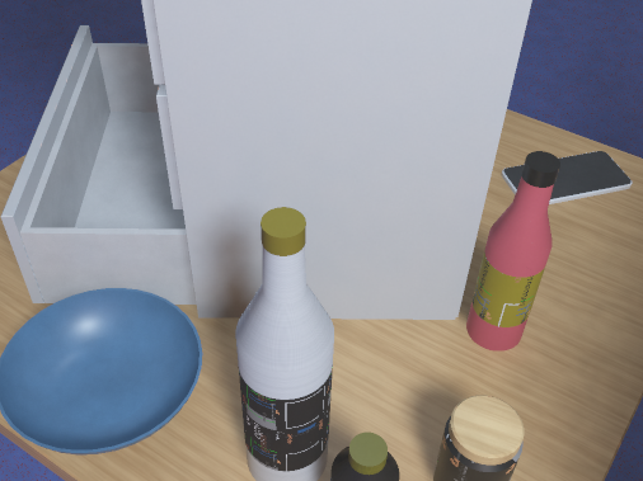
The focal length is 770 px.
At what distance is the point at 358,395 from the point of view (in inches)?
30.38

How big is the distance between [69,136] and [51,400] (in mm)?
318

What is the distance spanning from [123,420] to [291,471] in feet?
0.598

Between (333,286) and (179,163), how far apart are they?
0.216m

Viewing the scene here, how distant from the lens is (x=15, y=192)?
77.2 cm

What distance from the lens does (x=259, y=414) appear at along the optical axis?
61.3 cm

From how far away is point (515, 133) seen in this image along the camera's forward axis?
109.4cm

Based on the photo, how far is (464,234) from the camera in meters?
0.755

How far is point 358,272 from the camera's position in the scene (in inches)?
31.14

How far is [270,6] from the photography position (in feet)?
1.923

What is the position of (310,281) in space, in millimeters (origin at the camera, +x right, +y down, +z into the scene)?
(-11, 42, 800)

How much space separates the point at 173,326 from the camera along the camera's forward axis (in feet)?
2.589

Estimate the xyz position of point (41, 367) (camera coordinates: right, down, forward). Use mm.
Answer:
(-281, 127, 767)

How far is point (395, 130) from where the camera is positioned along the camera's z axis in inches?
26.25

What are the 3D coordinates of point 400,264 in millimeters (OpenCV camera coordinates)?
(81, 25, 784)
